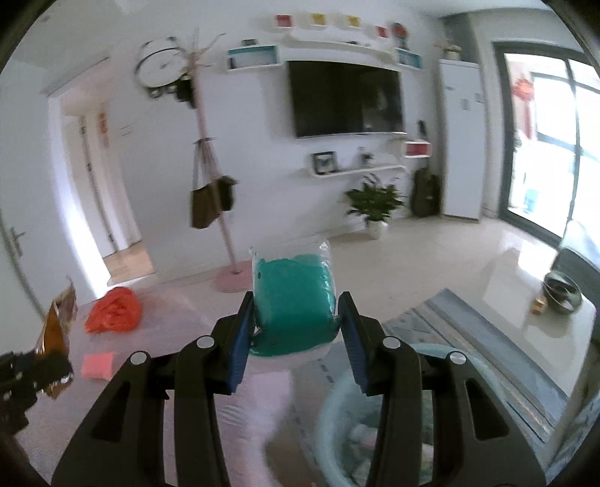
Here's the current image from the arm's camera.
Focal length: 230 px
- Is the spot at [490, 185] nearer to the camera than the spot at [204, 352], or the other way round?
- the spot at [204, 352]
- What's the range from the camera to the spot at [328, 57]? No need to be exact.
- roughly 5 feet
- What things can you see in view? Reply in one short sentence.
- I see a packet, a wall-mounted TV, shelves, a coat stand with bags, a potted plant, a rug, a table, a round tub and a glass door.
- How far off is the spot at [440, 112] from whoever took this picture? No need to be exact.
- roughly 6 feet
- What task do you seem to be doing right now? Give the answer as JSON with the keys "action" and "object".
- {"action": "holding up in the gripper", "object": "teal packet"}
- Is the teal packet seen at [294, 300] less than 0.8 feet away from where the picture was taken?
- yes
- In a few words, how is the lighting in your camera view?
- Bright daylight, overexposed at the glass door
